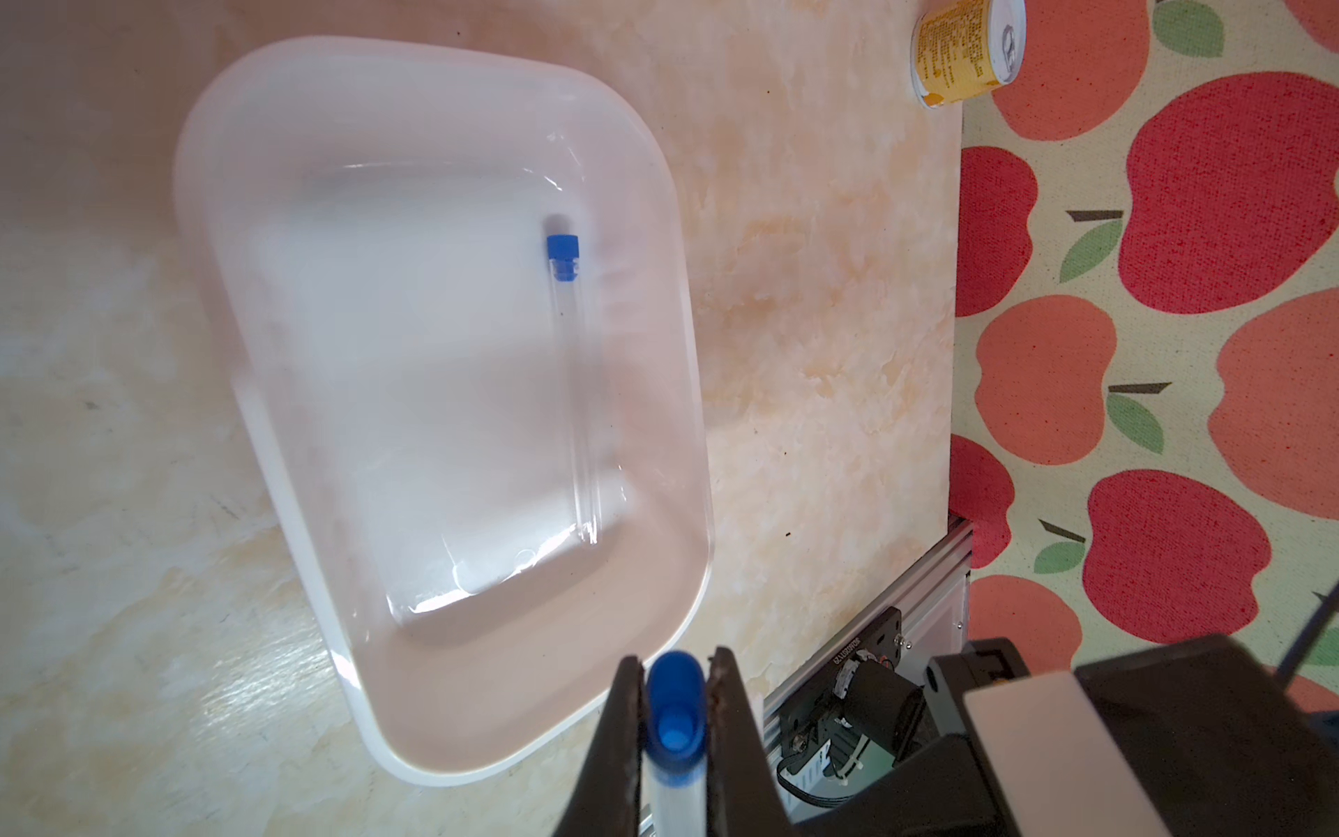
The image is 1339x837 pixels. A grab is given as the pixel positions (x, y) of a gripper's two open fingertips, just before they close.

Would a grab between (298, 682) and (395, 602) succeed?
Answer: Yes

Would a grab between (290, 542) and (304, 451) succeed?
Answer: No

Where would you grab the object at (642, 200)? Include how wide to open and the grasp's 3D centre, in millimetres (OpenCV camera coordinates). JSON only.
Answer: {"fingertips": [[241, 514], [347, 481]], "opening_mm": 30, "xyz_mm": [-126, 28, 162]}

